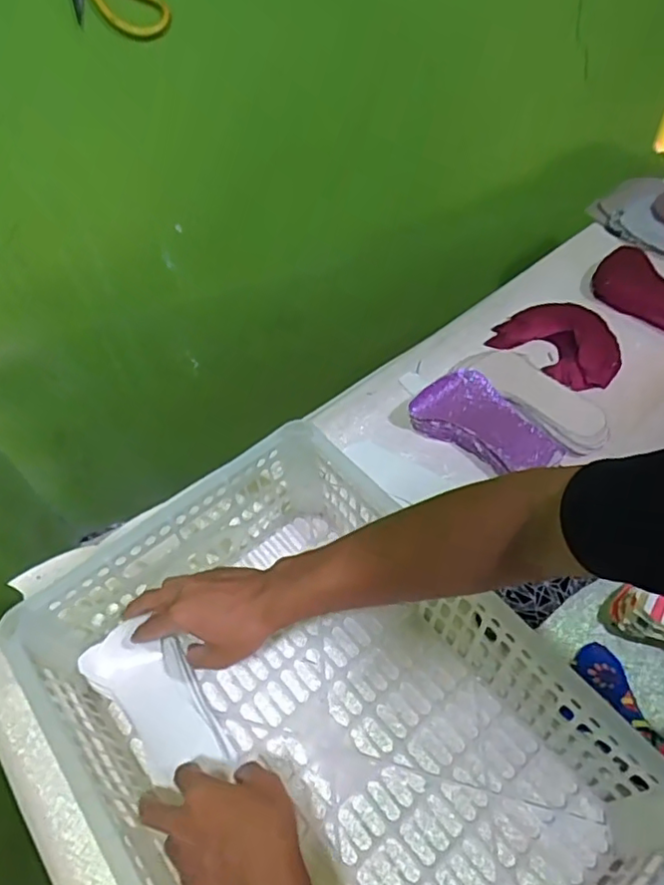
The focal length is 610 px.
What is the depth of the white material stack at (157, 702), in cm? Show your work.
Edges: (125, 621), (227, 775)
Real span ≈ 16.6 cm
Apparent span = √((227 - 125)² + (775 - 621)²) = 185 px
Depth = focal length · real span / apparent span = 610 · 16.6 / 185 = 54.7 cm
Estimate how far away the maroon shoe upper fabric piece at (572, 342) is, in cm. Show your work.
Edges: (495, 325), (609, 384)
Real span ≈ 16.9 cm
Apparent span = √((609 - 495)² + (384 - 325)²) = 128 px
Depth = focal length · real span / apparent span = 610 · 16.9 / 128 = 80.5 cm
